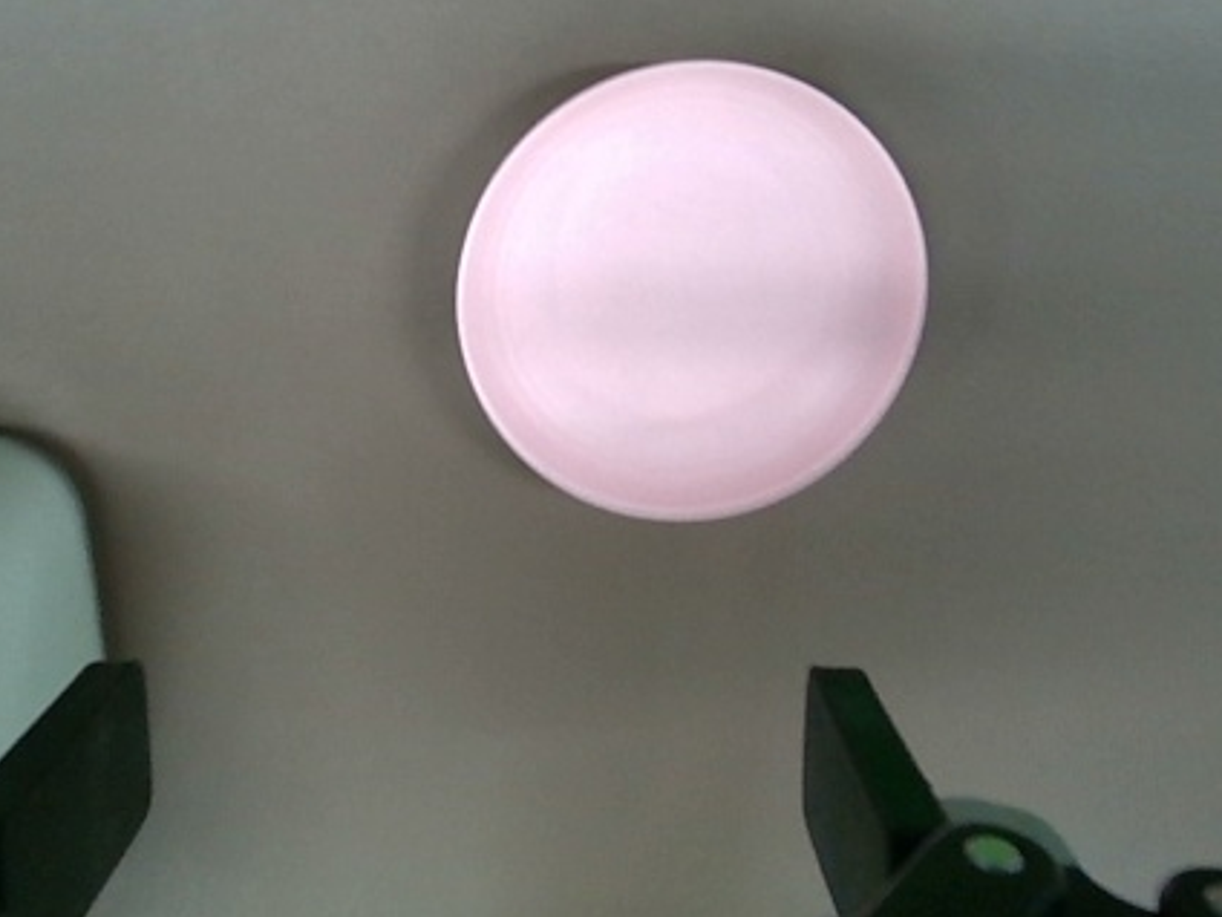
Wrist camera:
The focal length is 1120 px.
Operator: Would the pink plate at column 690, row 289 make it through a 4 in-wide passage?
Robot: no
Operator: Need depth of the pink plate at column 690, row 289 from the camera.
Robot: Maybe 19.4 in.
